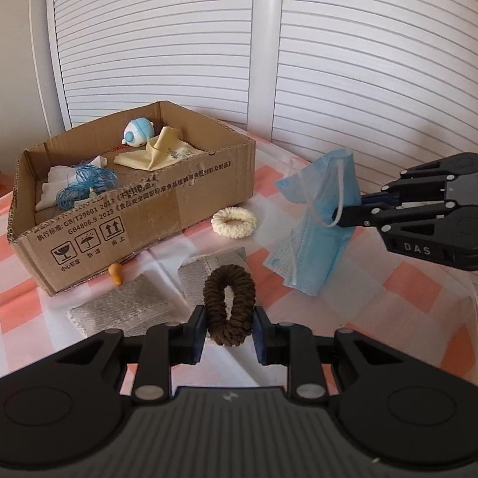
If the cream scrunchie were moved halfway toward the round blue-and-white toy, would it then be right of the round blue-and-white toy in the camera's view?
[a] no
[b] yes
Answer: b
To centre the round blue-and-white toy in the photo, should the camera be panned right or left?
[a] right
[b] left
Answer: b
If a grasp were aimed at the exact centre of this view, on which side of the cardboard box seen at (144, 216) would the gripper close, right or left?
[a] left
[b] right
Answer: b
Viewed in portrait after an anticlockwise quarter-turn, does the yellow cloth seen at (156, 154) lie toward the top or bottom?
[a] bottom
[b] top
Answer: a
